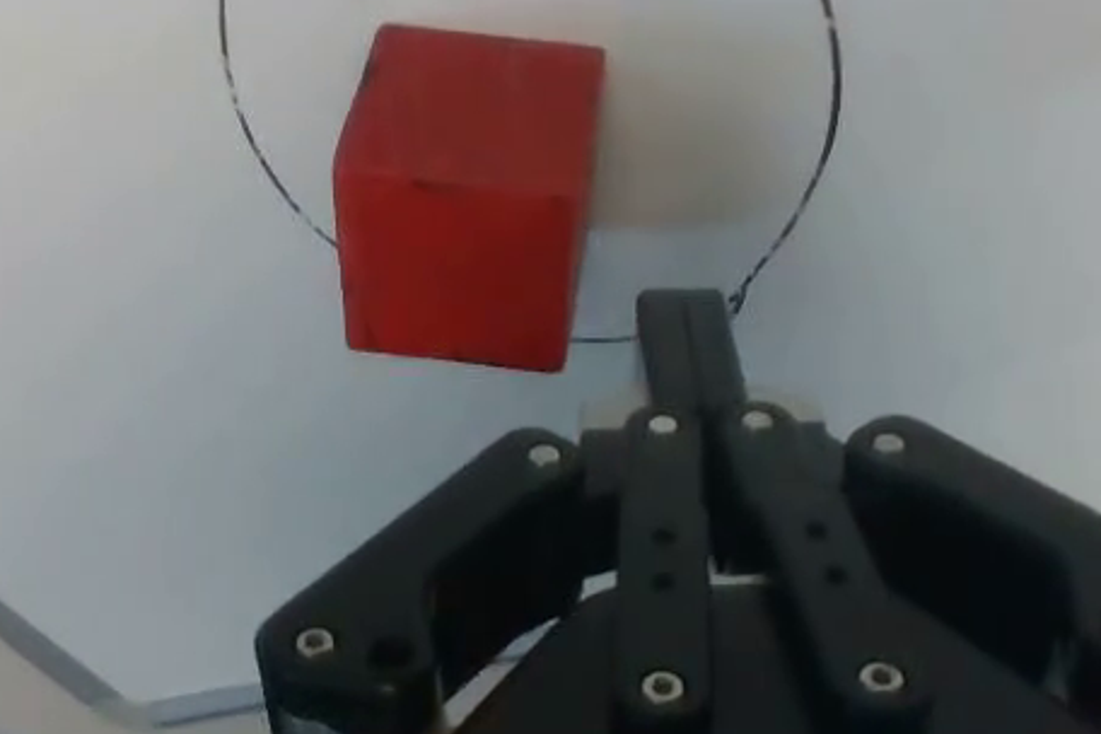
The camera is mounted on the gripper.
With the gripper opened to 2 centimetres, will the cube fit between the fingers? Nope
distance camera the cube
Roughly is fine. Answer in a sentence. Along the camera's viewing axis, the cube is 28 centimetres out.
